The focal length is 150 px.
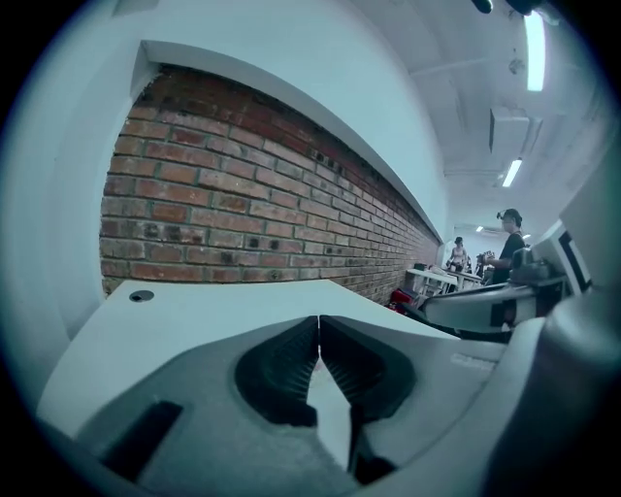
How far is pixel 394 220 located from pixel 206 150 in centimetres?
130.4

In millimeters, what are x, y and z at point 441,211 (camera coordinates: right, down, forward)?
(2296, -666, 2107)

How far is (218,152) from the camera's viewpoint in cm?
36.2

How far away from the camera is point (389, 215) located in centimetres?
108.0

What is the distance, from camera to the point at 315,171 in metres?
0.593

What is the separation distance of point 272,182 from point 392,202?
0.994m

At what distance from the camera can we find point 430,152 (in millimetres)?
1347

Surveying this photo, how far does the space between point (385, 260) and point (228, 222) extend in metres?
1.157

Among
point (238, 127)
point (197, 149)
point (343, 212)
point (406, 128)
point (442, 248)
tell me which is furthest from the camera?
point (442, 248)

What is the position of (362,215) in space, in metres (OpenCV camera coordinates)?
(0.297, -0.194, 0.849)

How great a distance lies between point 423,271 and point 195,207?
2.341 meters

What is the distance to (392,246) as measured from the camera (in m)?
1.201

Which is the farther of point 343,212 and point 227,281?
point 343,212

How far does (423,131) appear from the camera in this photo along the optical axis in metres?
1.156

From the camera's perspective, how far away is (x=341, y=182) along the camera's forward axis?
0.697m

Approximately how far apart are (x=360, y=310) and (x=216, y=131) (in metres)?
0.744

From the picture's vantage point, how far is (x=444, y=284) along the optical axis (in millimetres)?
1425

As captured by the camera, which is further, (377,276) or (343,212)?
(377,276)

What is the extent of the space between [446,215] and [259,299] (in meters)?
4.258

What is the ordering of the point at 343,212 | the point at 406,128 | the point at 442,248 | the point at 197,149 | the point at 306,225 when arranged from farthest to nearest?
the point at 442,248
the point at 406,128
the point at 343,212
the point at 306,225
the point at 197,149

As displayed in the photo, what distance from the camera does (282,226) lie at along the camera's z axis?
21.50 inches

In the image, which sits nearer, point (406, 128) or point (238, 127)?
point (238, 127)

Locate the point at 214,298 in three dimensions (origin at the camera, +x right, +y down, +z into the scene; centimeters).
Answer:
(-27.1, 13.9, 34.9)
